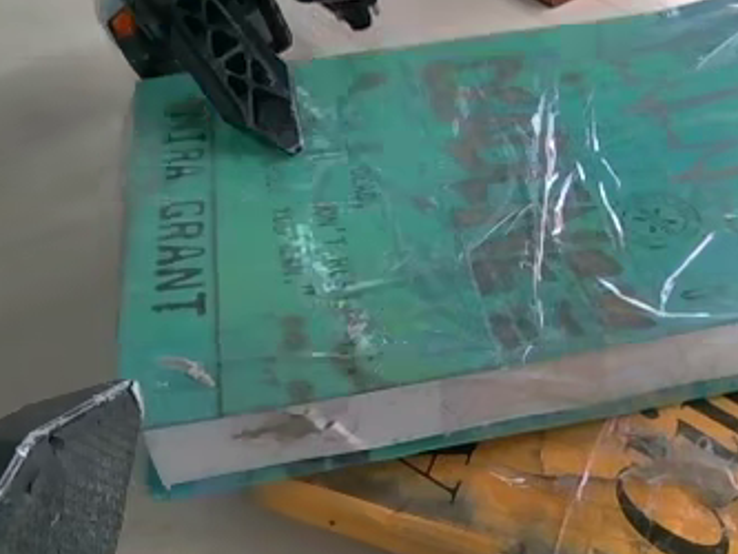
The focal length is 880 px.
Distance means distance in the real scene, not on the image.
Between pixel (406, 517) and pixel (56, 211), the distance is 7.7 in.
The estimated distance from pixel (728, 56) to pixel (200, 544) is 9.3 in.
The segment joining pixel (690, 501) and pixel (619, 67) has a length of 6.2 in.
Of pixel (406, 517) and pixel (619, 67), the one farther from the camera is pixel (619, 67).
